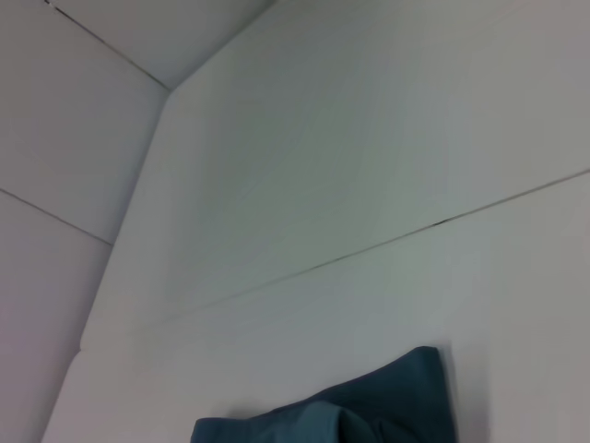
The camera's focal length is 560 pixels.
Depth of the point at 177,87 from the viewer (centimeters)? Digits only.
118.1
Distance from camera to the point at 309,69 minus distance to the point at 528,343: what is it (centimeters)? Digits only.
41.9
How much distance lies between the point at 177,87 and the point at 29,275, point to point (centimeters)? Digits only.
49.4
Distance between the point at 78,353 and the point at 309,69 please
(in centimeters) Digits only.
57.0
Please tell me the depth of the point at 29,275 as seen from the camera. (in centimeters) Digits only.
90.6
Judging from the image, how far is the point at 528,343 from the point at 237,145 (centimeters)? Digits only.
56.3
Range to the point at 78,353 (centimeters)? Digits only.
89.8
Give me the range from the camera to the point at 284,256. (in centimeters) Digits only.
59.6
